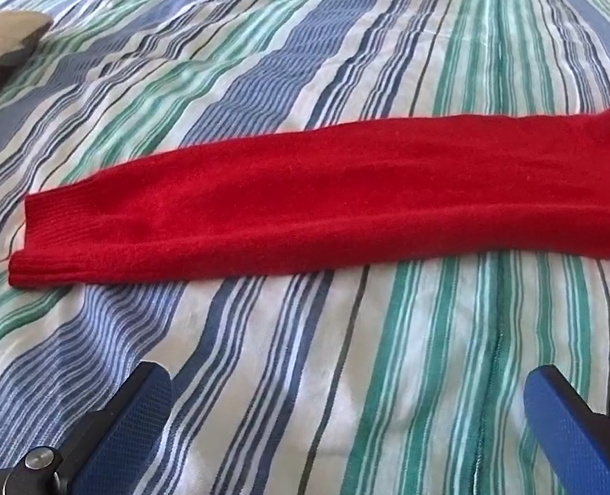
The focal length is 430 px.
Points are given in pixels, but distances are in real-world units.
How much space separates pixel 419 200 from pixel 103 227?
0.150 metres

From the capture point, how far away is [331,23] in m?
0.328

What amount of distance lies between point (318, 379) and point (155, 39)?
0.323m

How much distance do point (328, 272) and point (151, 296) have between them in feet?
0.243

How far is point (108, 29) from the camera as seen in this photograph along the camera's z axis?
35.3 centimetres

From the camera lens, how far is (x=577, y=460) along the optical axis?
67 millimetres

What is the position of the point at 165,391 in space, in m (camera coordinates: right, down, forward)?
(-0.037, 0.037, 0.103)

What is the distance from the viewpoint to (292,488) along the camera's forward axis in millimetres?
117

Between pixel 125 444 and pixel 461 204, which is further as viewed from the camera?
pixel 461 204

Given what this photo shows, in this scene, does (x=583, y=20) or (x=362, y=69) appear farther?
(x=583, y=20)

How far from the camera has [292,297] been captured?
166mm

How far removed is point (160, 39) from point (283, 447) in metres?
0.336

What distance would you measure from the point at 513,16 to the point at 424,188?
1.072ft

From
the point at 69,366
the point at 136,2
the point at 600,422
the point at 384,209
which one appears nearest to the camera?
the point at 600,422

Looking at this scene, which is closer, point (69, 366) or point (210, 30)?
point (69, 366)

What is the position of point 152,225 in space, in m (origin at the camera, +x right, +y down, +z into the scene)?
(-0.072, -0.010, 0.192)

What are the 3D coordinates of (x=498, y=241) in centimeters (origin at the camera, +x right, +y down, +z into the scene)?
(8.5, -0.3, 17.3)

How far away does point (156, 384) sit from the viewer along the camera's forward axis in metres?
0.099

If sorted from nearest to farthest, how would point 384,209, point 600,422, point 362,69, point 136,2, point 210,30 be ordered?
point 600,422 < point 384,209 < point 362,69 < point 210,30 < point 136,2

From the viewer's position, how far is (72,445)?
0.231 feet

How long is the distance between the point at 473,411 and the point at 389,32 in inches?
11.70

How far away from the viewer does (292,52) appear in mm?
300

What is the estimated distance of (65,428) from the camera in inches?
4.62
